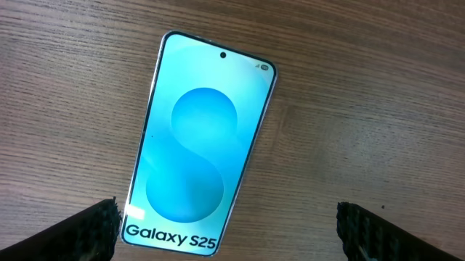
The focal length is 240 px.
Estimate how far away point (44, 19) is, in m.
0.13
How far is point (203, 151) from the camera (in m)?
0.15
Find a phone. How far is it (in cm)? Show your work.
Position in the image: (213, 80)
Edge pixels: (142, 134), (247, 160)
Size in the image = sqrt((247 - 142)^2 + (160 - 134)^2) = 108 px
Real size: about 7.0 cm
Distance from the camera = focal length * real size / size in the image = 240 * 7.0 / 108 = 15.6 cm
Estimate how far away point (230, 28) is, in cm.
14.4
